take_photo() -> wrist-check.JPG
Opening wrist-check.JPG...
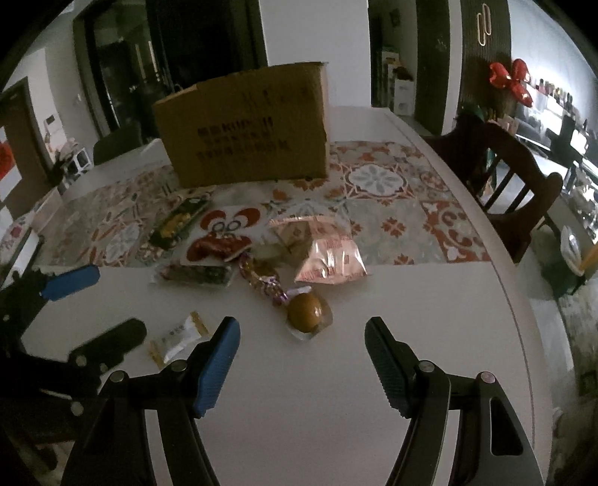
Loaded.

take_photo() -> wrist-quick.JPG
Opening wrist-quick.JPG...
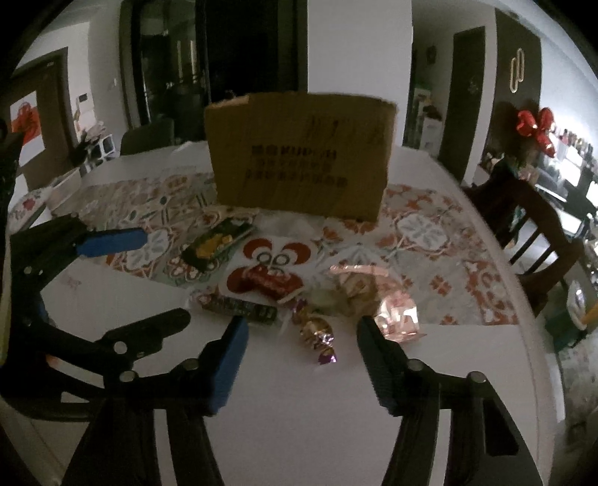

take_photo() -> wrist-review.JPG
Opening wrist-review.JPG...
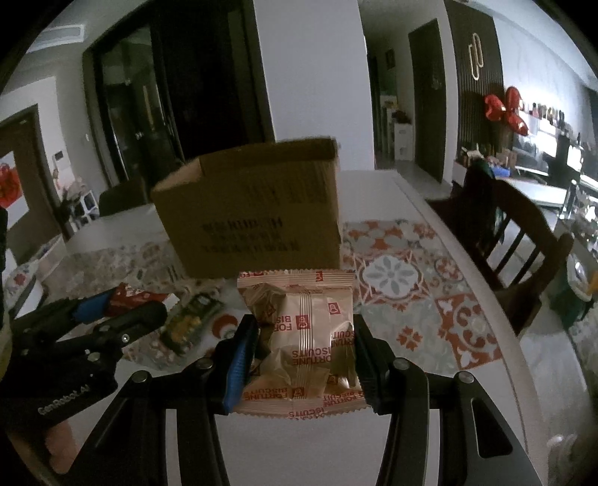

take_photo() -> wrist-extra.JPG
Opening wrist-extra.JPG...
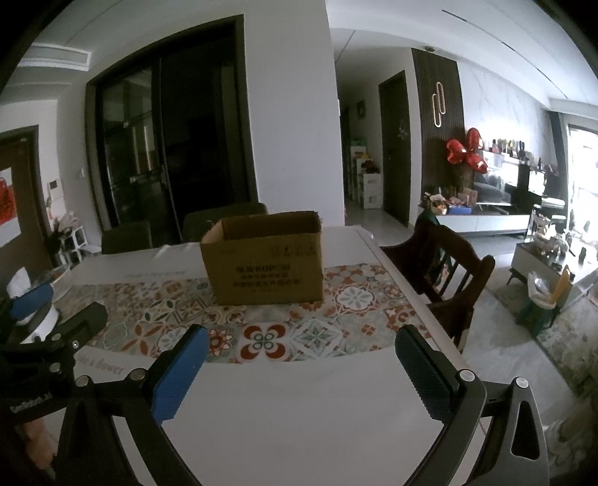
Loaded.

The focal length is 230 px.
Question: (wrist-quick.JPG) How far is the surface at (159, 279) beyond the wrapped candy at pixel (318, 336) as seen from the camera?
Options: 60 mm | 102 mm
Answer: 60 mm

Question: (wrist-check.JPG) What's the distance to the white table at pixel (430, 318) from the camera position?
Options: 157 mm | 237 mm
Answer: 157 mm

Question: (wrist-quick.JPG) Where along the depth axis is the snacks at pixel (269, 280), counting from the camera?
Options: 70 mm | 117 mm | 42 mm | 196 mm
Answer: 196 mm

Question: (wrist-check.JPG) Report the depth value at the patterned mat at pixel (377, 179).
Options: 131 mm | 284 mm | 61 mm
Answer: 284 mm

